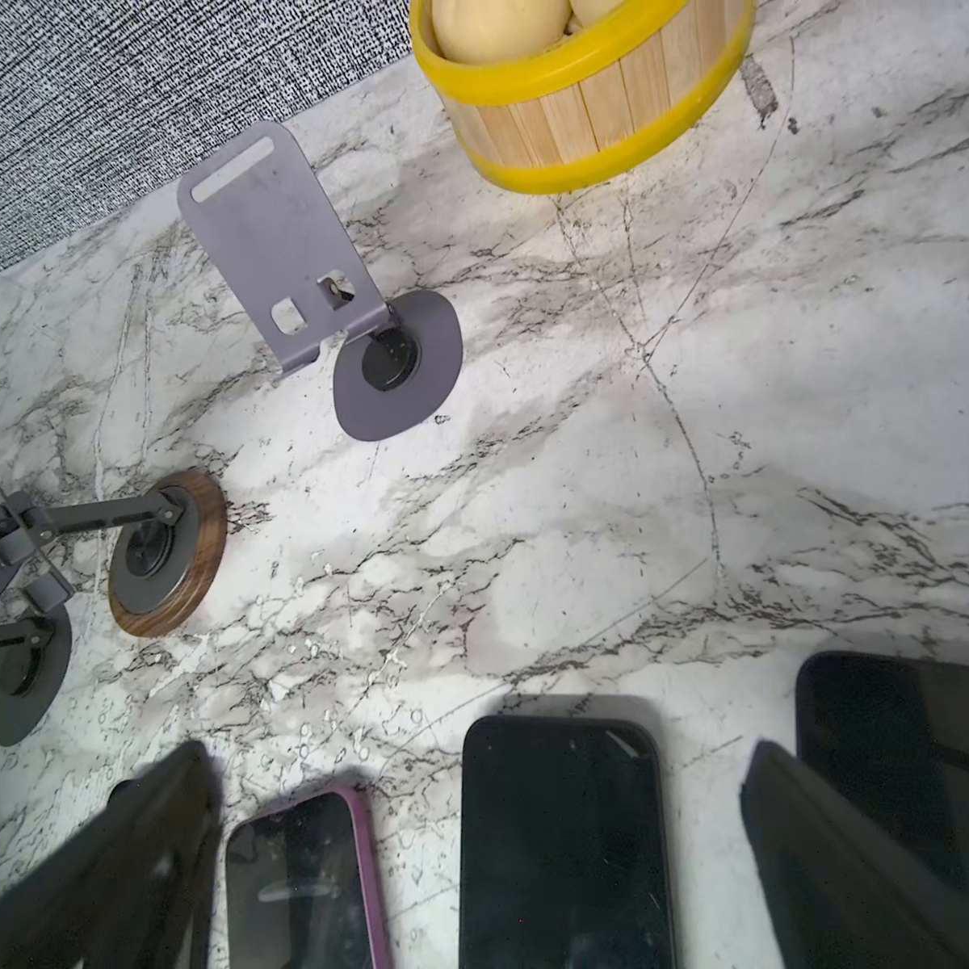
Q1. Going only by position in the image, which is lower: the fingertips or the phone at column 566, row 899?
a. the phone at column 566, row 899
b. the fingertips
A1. a.

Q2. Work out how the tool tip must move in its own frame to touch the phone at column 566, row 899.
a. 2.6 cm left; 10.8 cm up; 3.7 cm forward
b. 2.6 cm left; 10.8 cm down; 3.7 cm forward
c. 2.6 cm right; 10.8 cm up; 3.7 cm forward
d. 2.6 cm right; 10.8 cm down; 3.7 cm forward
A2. d.

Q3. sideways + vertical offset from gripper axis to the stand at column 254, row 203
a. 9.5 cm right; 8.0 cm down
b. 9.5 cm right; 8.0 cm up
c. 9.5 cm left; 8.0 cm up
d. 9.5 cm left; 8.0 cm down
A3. c.

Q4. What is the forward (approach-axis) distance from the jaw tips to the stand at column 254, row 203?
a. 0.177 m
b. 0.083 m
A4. a.

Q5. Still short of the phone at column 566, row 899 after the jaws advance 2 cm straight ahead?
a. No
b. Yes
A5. b.

